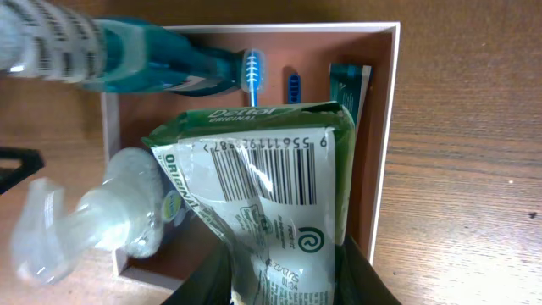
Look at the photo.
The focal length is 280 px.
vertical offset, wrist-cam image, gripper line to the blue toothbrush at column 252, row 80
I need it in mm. up: 29
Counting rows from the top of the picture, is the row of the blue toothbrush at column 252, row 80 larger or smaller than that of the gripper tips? smaller
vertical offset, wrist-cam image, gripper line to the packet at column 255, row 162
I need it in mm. up: 42
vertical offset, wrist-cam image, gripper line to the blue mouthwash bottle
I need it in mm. up: 59
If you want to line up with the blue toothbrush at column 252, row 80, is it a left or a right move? left
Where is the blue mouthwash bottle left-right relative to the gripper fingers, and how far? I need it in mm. left: 76
